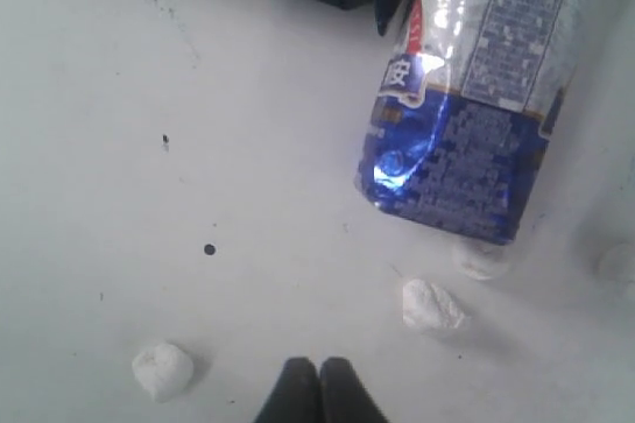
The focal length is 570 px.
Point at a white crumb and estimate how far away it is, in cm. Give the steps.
Position in the image: (162, 368)
Edge pixels: (145, 349), (183, 391)
Size in the image = √((183 − 145)² + (391 − 349)²) = 57 px
Real size ≈ 2.2 cm
Distance from the camera = focal length × real size / size in the image = 570 × 2.2 / 57 = 22.0 cm
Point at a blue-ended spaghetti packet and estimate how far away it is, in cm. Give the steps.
Position in the image: (480, 69)
Edge pixels: (387, 71), (554, 126)
Size in the image = √((554 − 387)² + (126 − 71)²) = 176 px
Real size ≈ 5.0 cm
Distance from the camera = focal length × real size / size in the image = 570 × 5.0 / 176 = 16.2 cm
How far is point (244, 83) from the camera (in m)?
0.20
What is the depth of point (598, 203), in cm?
20.9
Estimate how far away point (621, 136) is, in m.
0.20
